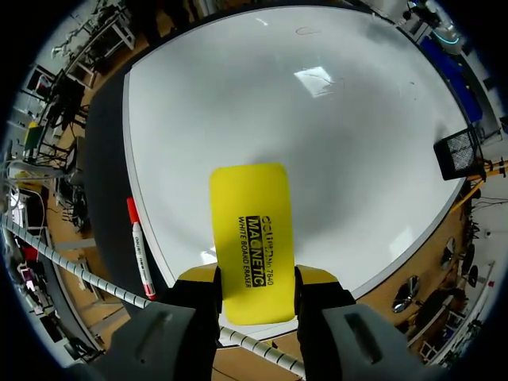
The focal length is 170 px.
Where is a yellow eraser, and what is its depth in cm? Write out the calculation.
Position in the image: (249, 194)
Edge pixels: (215, 247), (292, 241)
Span in the image = √((292 − 215)² + (247 − 241)²) = 77 px
Physical span ≈ 4.6 cm
Distance = focal length × physical span ÷ span in the image = 170 × 4.6 ÷ 77 = 10.2 cm
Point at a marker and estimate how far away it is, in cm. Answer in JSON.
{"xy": [132, 213], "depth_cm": 18.7}
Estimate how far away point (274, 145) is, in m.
0.18
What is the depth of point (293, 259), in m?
0.10
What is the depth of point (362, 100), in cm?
18.1
